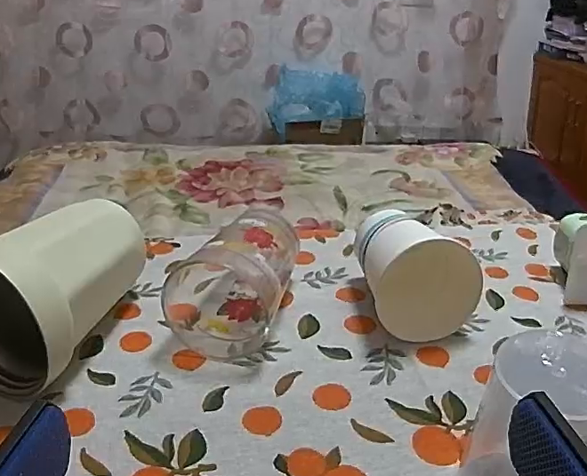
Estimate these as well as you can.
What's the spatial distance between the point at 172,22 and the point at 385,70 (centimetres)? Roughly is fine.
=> 89 centimeters
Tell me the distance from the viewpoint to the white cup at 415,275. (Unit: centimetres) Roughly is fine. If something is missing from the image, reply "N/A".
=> 32 centimeters
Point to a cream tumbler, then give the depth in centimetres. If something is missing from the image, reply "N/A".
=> 39,305, 25 centimeters
